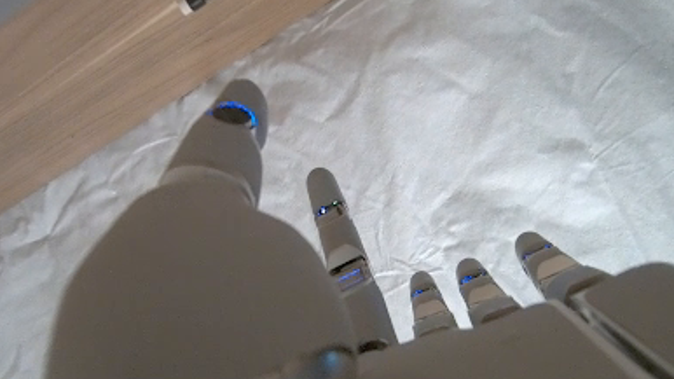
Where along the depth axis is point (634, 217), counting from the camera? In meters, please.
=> approximately 0.465 m
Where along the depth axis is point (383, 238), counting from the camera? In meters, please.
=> approximately 0.484 m
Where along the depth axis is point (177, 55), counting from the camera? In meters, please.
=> approximately 0.406 m
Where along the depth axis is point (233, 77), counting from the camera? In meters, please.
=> approximately 0.499 m
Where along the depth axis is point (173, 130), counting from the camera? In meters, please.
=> approximately 0.507 m
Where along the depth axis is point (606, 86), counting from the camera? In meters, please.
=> approximately 0.465 m
